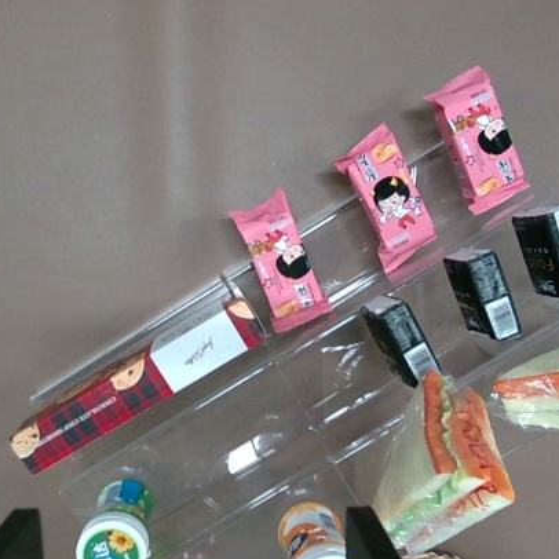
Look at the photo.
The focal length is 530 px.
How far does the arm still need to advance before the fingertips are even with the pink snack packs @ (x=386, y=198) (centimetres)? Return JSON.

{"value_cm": 34.4}

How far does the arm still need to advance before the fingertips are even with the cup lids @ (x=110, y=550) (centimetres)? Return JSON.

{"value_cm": 23.6}

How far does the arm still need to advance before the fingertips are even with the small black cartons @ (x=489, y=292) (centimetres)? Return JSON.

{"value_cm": 27.2}

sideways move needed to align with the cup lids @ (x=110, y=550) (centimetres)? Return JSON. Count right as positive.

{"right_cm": -8.5}

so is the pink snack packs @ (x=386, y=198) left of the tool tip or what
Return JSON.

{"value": false}

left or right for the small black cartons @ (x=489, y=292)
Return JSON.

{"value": "right"}

